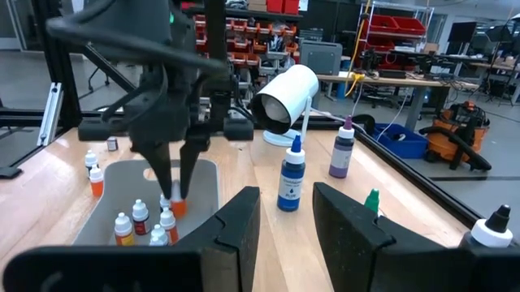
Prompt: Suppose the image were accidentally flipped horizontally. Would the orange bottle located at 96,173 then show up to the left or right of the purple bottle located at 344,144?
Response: Right.

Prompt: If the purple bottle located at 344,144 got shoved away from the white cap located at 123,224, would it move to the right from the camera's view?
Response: Yes.

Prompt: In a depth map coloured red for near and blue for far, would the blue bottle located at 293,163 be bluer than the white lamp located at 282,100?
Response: No.

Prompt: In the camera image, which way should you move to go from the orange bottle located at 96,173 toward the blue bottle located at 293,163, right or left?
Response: Right.

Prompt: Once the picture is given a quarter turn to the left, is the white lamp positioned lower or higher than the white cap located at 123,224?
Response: Higher.

